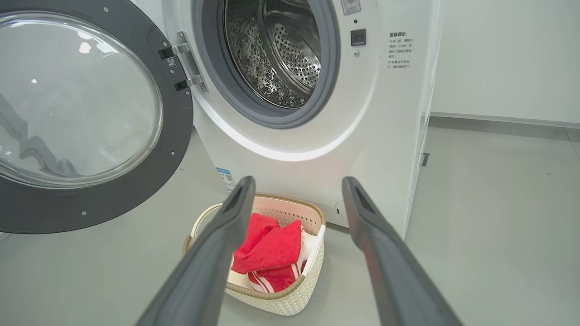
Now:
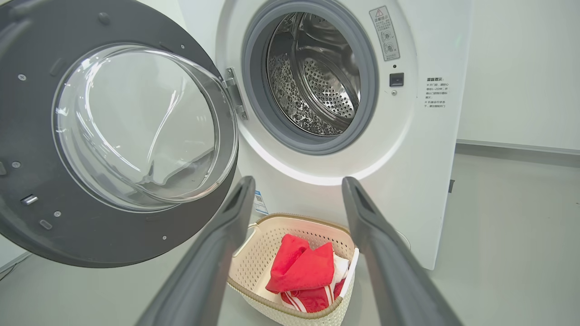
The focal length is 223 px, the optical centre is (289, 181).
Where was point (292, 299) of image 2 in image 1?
[259, 278]
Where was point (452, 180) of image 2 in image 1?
[426, 153]
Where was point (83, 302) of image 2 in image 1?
[48, 292]
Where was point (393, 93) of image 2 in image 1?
[355, 54]
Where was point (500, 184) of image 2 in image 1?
[474, 158]
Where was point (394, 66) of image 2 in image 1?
[355, 21]
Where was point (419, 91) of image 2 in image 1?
[382, 50]
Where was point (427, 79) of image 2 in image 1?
[390, 35]
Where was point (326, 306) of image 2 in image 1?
[291, 283]
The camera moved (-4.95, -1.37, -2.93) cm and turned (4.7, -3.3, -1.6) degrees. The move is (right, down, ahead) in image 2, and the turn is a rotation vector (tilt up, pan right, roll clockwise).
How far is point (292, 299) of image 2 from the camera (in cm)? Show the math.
In image 1: (259, 278)
Lens distortion: small
Without the rotation = (259, 278) rotated by (-4.7, 3.3, 1.6) degrees = (268, 299)
Parallax in x = 268 - 292 = -24 px
Pixels from centre = 268 - 289 = -21 px
Depth = (focal length · move right - pixels from centre · move ahead) / parallax = (223 · (-4.95) - (-21) · (-2.93)) / (-24) = (-1103.85 - 61.53) / (-24) = -1165.38 / (-24) = 48.6 cm
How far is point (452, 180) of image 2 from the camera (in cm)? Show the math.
In image 1: (426, 153)
Lens distortion: small
Without the rotation = (426, 153) rotated by (-4.7, 3.3, 1.6) degrees = (444, 175)
Parallax in x = 444 - 452 = -8 px, too small to triangulate
Estimated depth ≈ 77.9 cm
